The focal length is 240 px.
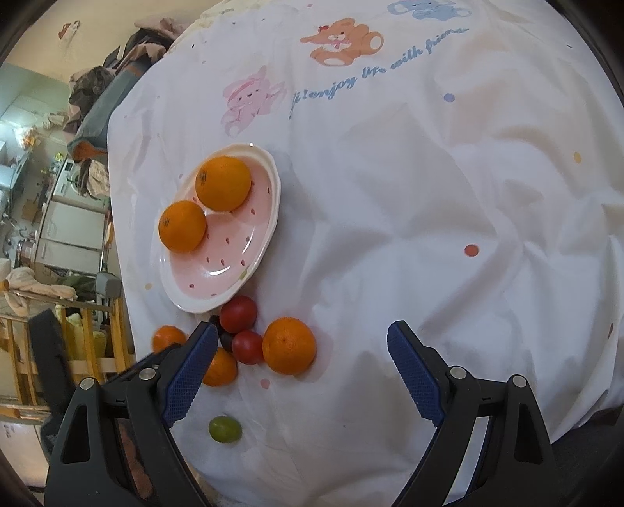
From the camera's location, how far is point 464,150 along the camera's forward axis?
0.139 meters

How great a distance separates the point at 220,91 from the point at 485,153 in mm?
410

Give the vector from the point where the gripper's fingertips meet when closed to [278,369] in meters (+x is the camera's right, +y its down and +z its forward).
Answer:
(-0.019, 0.047, 0.039)

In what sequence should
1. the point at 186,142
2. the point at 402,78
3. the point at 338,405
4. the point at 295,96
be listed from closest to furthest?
the point at 338,405, the point at 402,78, the point at 295,96, the point at 186,142

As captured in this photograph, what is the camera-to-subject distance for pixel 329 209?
7.49 inches

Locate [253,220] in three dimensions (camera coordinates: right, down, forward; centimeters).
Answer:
(-5.1, -4.1, 24.5)

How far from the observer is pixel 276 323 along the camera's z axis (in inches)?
7.08

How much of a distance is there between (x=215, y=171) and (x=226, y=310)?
137 mm

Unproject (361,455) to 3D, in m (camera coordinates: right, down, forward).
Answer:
(0.042, 0.142, 0.128)

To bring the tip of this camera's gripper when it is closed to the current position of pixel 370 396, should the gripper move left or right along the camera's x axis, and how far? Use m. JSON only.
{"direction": "right", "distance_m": 0.044}

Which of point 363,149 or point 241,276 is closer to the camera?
point 363,149

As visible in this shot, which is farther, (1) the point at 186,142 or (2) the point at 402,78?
(1) the point at 186,142

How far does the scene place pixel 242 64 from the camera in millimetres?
320

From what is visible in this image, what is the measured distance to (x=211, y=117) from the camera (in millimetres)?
321

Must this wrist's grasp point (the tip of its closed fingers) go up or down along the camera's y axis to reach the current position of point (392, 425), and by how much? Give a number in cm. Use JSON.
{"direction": "down", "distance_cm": 7.5}

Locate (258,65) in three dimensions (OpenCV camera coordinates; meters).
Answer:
(-0.073, -0.323, 0.298)

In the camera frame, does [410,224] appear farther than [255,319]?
No

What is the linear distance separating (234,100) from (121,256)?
36.0 cm

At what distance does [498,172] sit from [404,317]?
0.436ft

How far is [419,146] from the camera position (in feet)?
0.525

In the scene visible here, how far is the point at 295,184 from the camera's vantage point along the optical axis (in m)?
0.213

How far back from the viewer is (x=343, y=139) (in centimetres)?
19.9

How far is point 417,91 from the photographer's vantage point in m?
0.166

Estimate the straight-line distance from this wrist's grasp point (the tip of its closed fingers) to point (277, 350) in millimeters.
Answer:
51

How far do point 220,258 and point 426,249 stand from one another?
20.8 cm

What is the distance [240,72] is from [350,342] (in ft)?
1.448

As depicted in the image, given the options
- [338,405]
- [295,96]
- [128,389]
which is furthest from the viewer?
[295,96]
